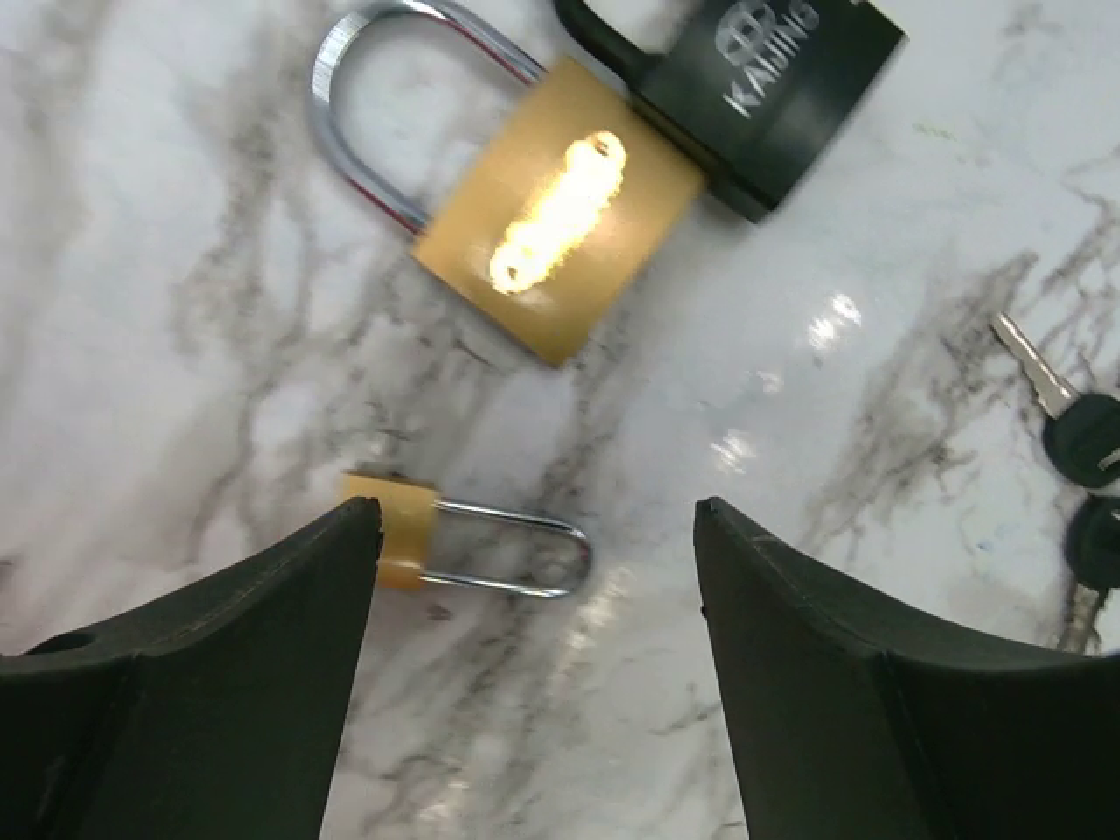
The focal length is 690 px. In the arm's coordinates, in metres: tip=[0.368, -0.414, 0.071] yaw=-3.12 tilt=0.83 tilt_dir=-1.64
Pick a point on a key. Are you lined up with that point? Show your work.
Key: at (1082, 420)
Spot straight below the gripper: (527, 484)
Error right in the image ≈ 0.168 m
Error up in the image ≈ 0.016 m
Image right, in the arm's axes = (cos(yaw), sin(yaw)) = (cos(-3.12), sin(-3.12)) = (-1.000, -0.022)
Image up, in the arm's axes = (-sin(yaw), cos(yaw)) = (0.022, -1.000)
Move = error right × image right + error up × image up = 0.168 × (-1.000, -0.022) + 0.016 × (0.022, -1.000) = (-0.168, -0.020) m
Goal = tip + move = (0.368, -0.414) + (-0.168, -0.020) = (0.200, -0.434) m
Distance to move = √((-0.168)² + (-0.020)²) = 0.169 m
Lined up (within 0.02 m)? 0.169 ≥ 0.02, so no
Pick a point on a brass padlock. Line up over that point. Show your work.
Brass padlock: at (573, 196)
Spot straight below the gripper: (527, 484)
Error right in the image ≈ 0.012 m
Error up in the image ≈ 0.077 m
Image right, in the arm's axes = (cos(yaw), sin(yaw)) = (cos(-3.12), sin(-3.12)) = (-1.000, -0.022)
Image up, in the arm's axes = (-sin(yaw), cos(yaw)) = (0.022, -1.000)
Move = error right × image right + error up × image up = 0.012 × (-1.000, -0.022) + 0.077 × (0.022, -1.000) = (-0.010, -0.077) m
Goal = tip + move = (0.368, -0.414) + (-0.010, -0.077) = (0.358, -0.491) m
Distance to move = √((-0.010)² + (-0.077)²) = 0.078 m
Lined up before the move (within 0.02 m)? 0.078 ≥ 0.02, so no
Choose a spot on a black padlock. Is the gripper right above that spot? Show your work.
Black padlock: at (760, 79)
Spot straight below the gripper: (527, 484)
Error right in the image ≈ 0.057 m
Error up in the image ≈ 0.103 m
Image right, in the arm's axes = (cos(yaw), sin(yaw)) = (cos(-3.12), sin(-3.12)) = (-1.000, -0.022)
Image up, in the arm's axes = (-sin(yaw), cos(yaw)) = (0.022, -1.000)
Move = error right × image right + error up × image up = 0.057 × (-1.000, -0.022) + 0.103 × (0.022, -1.000) = (-0.055, -0.104) m
Goal = tip + move = (0.368, -0.414) + (-0.055, -0.104) = (0.313, -0.518) m
Distance to move = √((-0.055)² + (-0.104)²) = 0.118 m
Lined up (within 0.02 m)? 0.118 ≥ 0.02, so no
